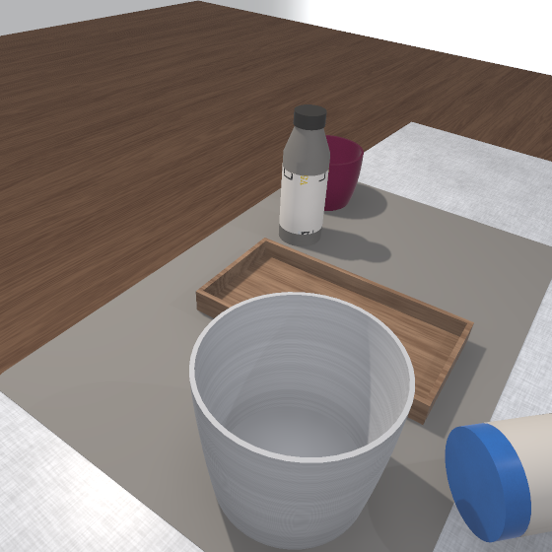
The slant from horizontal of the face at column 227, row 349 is 86°.
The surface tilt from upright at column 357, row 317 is 2°.
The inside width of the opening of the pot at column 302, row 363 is 11.3 cm.
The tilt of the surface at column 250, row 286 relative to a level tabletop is 0°.
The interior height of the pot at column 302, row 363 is 9.8 cm.
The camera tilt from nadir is 52°.
